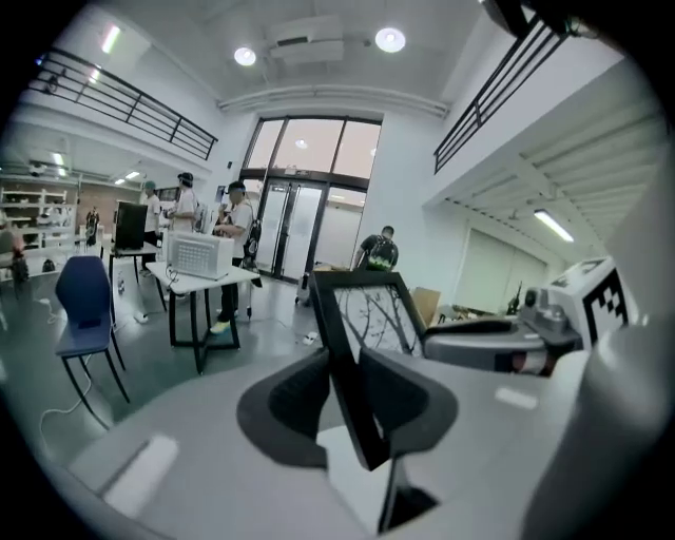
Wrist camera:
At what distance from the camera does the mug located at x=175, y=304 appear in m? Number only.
not found

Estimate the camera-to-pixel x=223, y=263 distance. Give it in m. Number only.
0.96

